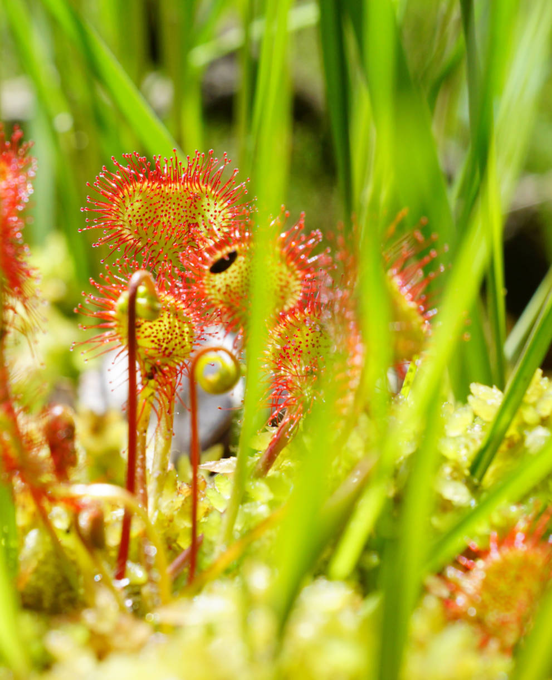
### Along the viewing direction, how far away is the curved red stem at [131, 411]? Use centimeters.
approx. 7.9 centimeters

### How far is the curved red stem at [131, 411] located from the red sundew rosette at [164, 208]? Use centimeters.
approx. 2.0 centimeters

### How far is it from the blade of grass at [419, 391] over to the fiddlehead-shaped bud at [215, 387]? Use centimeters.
approx. 2.1 centimeters

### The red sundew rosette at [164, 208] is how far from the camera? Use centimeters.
approx. 8.5 centimeters

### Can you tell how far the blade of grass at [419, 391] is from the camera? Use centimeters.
approx. 7.1 centimeters

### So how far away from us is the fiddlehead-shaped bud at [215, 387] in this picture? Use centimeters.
approx. 8.2 centimeters

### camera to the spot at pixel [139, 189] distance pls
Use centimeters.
approx. 8.6 centimeters

